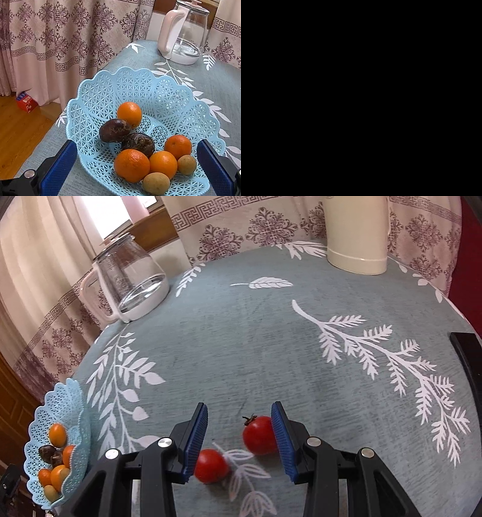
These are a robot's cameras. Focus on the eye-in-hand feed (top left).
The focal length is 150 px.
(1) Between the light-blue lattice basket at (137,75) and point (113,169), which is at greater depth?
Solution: light-blue lattice basket at (137,75)
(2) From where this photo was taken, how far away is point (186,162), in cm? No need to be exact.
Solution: 16
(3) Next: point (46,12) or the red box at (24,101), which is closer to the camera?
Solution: point (46,12)
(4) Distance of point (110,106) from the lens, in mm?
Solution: 242
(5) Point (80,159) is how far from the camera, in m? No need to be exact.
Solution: 0.13
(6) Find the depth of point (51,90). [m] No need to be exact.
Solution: 1.05
